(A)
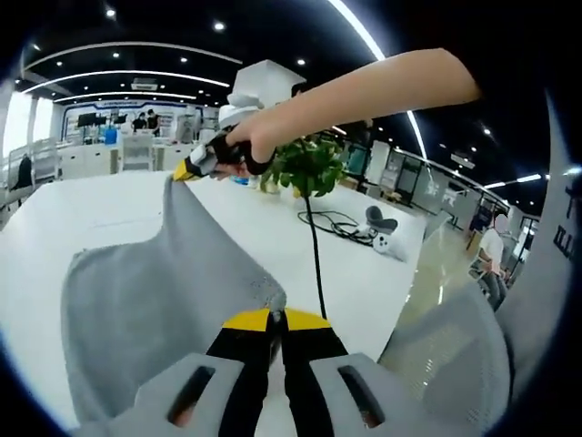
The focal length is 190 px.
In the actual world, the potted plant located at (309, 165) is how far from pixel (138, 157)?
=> 2485 mm
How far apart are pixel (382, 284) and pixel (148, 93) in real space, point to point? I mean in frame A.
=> The distance is about 7150 mm.
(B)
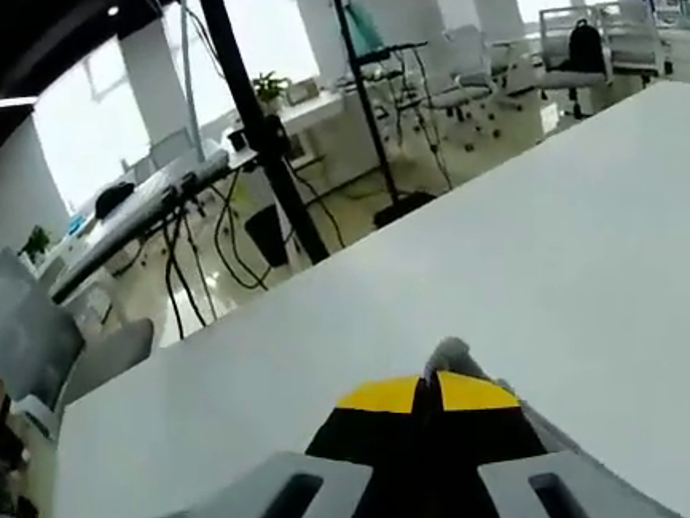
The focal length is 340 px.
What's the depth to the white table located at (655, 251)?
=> Depth: 157 mm.
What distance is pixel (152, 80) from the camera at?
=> 3305 mm or so.
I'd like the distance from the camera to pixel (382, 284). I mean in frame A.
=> About 413 mm.
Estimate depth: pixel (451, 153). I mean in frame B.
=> Around 2450 mm.
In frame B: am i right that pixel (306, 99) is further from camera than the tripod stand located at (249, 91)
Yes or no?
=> yes
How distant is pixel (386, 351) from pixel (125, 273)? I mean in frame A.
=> Around 455 mm, point to point.
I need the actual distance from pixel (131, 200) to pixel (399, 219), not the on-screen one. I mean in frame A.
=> Roughly 1440 mm.
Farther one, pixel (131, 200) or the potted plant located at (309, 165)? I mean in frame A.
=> The potted plant located at (309, 165) is more distant.
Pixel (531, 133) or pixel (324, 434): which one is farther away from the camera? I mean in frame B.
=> Pixel (531, 133) is further away.
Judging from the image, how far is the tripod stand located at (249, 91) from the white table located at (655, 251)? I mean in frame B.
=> Roughly 505 mm in a straight line.
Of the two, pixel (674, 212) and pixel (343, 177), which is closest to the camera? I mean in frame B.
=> Going with pixel (674, 212).
